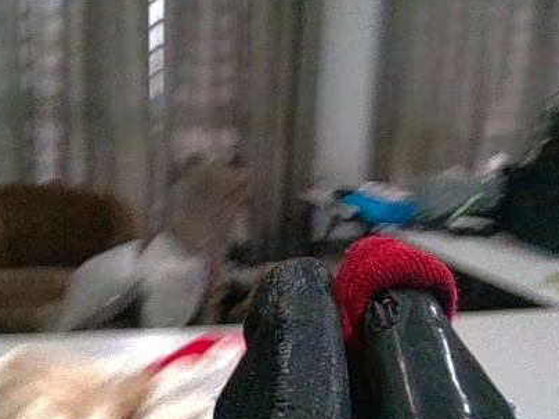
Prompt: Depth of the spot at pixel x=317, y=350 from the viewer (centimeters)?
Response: 6.8 centimetres

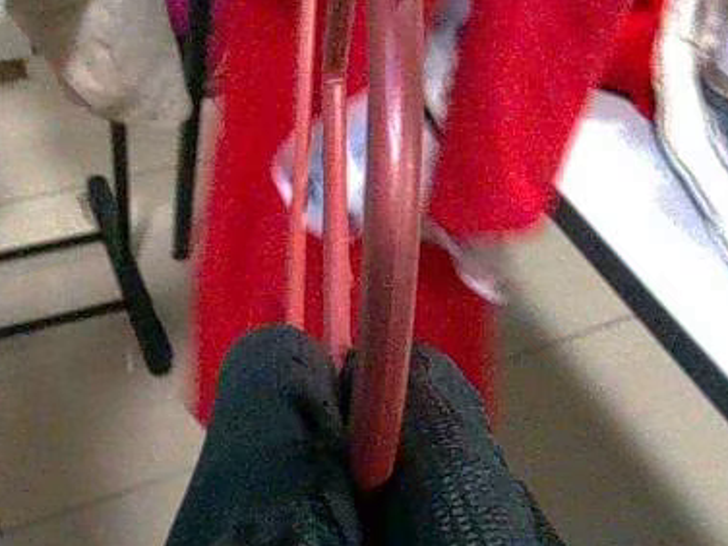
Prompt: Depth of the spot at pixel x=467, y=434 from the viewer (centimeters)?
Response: 7.0 centimetres

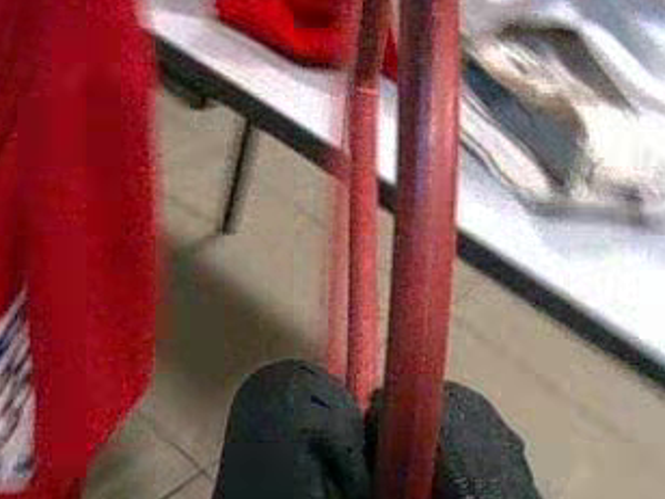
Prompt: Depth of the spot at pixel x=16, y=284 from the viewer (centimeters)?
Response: 35.9 centimetres

